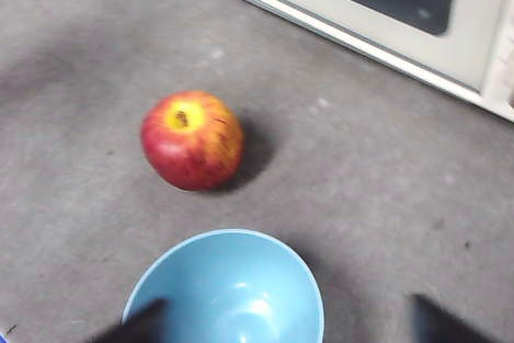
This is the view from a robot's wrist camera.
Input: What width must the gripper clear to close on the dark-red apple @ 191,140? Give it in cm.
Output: around 7.8 centimeters
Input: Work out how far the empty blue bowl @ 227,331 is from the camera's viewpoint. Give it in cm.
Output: around 33.3 centimeters
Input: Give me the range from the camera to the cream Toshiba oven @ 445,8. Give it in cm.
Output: around 33.2 centimeters
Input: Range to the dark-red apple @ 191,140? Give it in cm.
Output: around 34.8 centimeters
